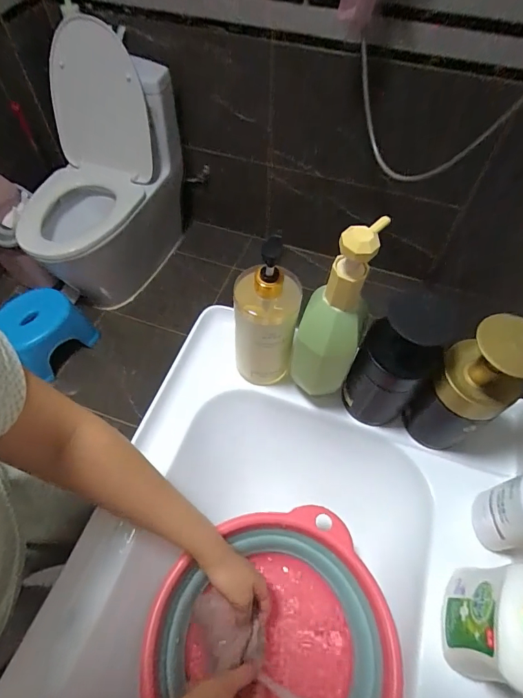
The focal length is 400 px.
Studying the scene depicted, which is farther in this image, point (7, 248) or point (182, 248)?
point (182, 248)

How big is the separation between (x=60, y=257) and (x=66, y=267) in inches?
11.17

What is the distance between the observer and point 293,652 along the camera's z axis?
49.0 cm

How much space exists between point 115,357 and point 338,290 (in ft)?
4.998

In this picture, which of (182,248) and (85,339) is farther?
(182,248)

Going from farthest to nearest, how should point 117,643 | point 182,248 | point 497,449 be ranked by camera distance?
1. point 182,248
2. point 497,449
3. point 117,643

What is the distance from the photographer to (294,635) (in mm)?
502

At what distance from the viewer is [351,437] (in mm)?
553

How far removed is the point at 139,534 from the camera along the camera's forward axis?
0.505 m

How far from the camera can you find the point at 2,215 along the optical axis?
1463 mm

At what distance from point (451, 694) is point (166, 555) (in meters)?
0.349

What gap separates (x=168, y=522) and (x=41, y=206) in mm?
1568

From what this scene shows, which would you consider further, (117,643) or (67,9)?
(67,9)

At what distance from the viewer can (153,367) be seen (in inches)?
69.05

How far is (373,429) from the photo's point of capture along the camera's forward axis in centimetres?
53.3

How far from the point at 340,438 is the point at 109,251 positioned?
1.411m

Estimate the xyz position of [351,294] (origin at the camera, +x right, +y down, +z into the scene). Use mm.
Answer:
(85, -52, 374)

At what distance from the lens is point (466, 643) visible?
367mm

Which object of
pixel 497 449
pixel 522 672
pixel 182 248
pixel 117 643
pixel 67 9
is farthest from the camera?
pixel 182 248

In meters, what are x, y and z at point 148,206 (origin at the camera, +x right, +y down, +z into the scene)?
(-0.459, -0.580, 1.620)

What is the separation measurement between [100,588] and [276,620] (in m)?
0.224

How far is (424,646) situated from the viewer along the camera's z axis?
462 millimetres

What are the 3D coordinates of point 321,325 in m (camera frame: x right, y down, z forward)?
(0.062, -0.024, 0.412)
